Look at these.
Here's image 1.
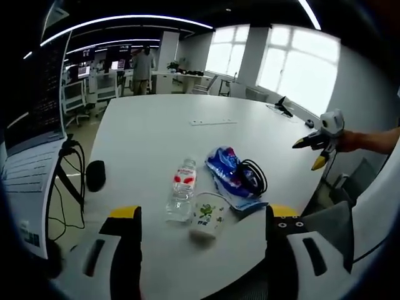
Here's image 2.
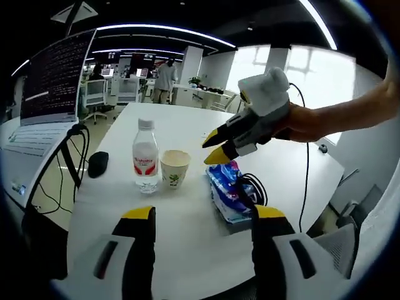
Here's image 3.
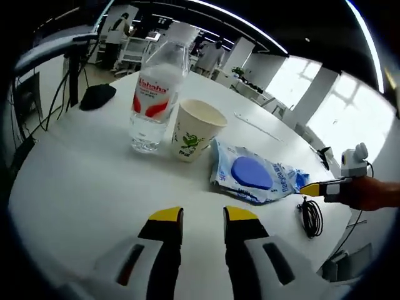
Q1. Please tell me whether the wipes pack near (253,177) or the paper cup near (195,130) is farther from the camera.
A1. wipes pack

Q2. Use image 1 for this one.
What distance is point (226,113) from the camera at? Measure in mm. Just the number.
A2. 857

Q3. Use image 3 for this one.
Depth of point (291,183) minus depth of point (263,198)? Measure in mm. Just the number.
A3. 85

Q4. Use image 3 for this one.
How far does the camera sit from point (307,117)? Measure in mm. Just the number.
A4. 2250

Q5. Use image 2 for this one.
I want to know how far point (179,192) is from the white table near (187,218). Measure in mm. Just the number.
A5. 77

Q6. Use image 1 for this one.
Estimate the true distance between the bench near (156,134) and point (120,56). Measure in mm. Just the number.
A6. 3048

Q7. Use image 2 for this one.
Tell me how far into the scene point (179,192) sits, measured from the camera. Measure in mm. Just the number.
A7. 314

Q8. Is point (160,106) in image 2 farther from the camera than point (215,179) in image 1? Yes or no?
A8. Yes.

